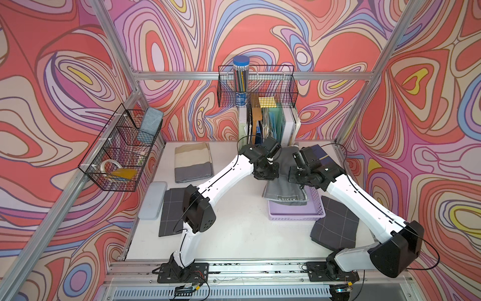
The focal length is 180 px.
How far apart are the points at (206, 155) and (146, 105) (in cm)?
43.0
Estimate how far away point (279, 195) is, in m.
0.79
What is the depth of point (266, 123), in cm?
94.6
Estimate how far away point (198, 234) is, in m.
0.53
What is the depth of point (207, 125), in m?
1.17
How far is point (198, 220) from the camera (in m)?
0.50
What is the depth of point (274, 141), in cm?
64.1
